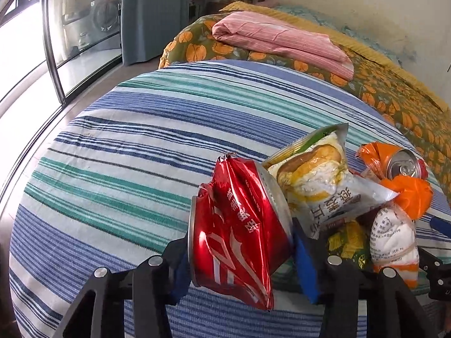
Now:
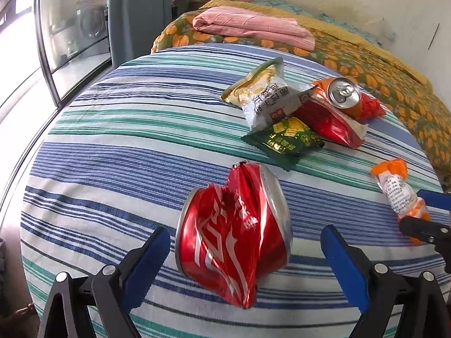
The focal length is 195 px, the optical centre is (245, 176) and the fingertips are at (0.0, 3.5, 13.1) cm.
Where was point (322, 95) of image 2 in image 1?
[375, 164]
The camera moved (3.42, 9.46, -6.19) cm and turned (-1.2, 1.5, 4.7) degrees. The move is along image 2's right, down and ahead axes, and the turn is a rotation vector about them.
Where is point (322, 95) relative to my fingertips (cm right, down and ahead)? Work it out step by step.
Match in image 1: (375, 164)
Lens distortion: too large to triangulate
Estimated depth ≈ 25.2 cm
Right of the camera ≈ 11.2 cm
Down from the camera ≈ -12.0 cm
From the fingertips = (right, down, depth) − fingertips = (11.2, -12.0, 25.2) − (0.0, 3.5, 13.1) = (11.2, -15.5, 12.1) cm
Between the fingers? no
